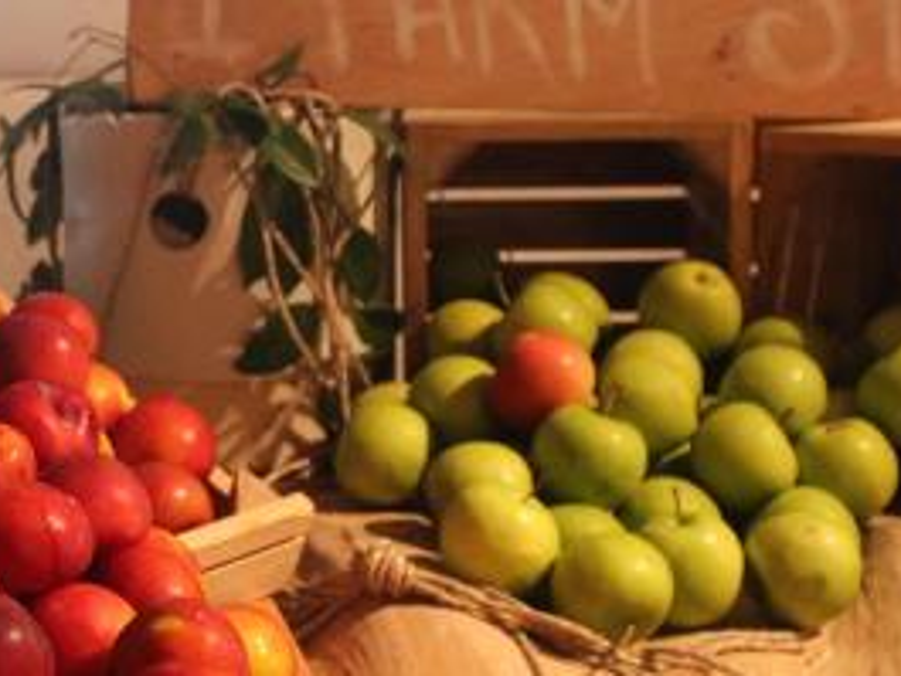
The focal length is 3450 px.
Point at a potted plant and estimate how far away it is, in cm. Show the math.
Position in the image: (215, 239)
Edges: (42, 90), (379, 371)
Span in pixels = sqrt((379 - 42)^2 + (371 - 90)^2) = 439 px
True span ≈ 27.8 cm
Depth = focal length * true span / span in pixels = 3450 * 27.8 / 439 = 218.5 cm
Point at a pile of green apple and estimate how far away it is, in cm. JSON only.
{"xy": [674, 453], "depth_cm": 214.6}
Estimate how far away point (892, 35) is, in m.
2.212
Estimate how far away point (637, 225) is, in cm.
242.4
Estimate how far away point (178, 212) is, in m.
2.194
